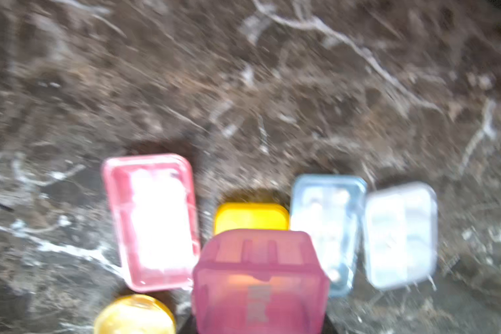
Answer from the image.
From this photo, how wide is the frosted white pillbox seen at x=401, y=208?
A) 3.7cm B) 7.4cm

B) 7.4cm

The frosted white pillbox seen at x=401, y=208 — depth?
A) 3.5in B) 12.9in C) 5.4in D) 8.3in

D) 8.3in

